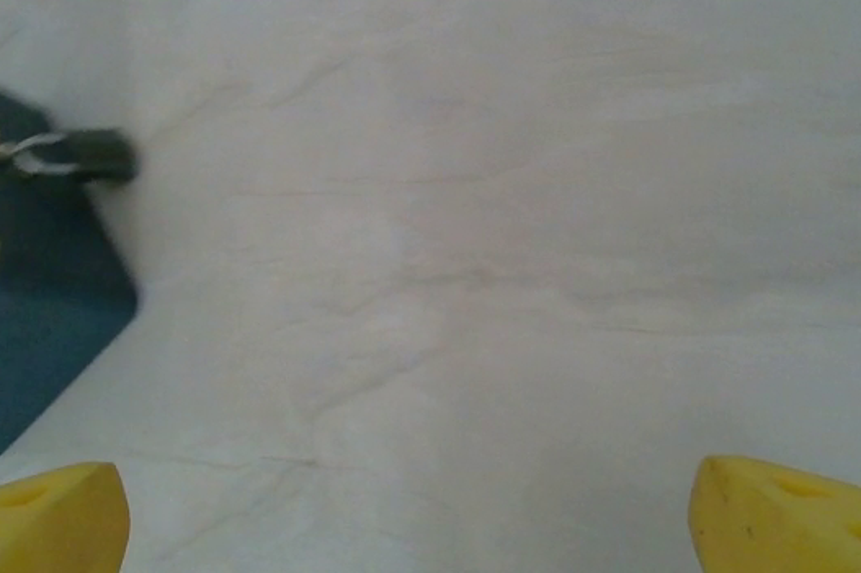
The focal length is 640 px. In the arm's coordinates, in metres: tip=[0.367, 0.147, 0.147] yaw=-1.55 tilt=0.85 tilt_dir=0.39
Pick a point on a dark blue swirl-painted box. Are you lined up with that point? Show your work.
Dark blue swirl-painted box: pixel (8, 289)
Spot straight below the gripper: (561, 476)
Offset right in the image ≈ -0.193 m
Offset up in the image ≈ 0.069 m
Image right, in the arm's axes = (cos(yaw), sin(yaw)) = (cos(-1.55), sin(-1.55)) = (0.021, -1.000)
Image up, in the arm's axes = (-sin(yaw), cos(yaw)) = (1.000, 0.021)
Move = offset right × image right + offset up × image up = -0.193 × (0.021, -1.000) + 0.069 × (1.000, 0.021) = (0.065, 0.194) m
Target = tip + move = (0.367, 0.147) + (0.065, 0.194) = (0.432, 0.341) m
Length of the move = √(0.065² + 0.194²) = 0.205 m
Lined up (within 0.02 m)? 0.205 ≥ 0.02, so no
